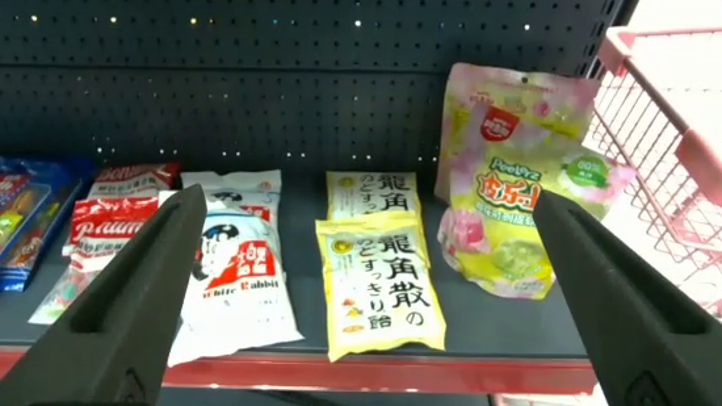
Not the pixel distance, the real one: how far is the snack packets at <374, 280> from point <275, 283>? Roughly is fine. 11 centimeters.
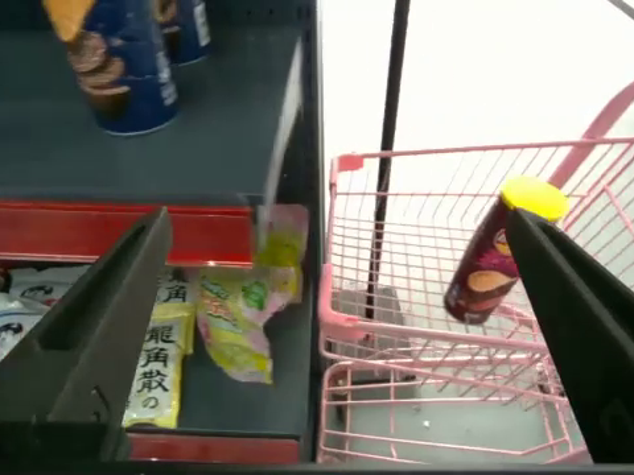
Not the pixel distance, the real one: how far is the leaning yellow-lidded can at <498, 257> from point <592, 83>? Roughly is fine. 210 centimeters.
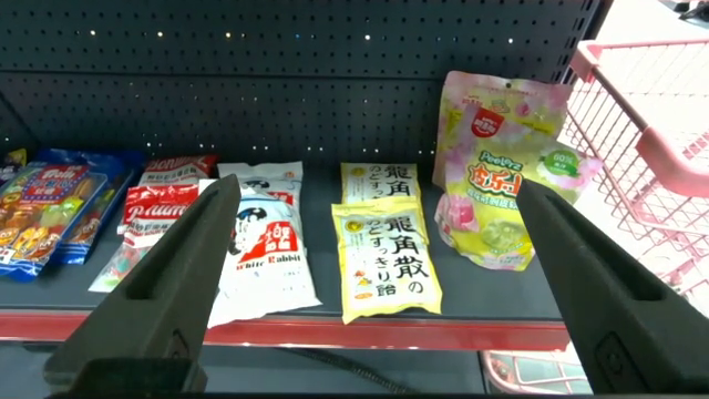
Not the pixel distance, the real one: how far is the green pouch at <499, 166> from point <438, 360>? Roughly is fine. 50 centimeters.
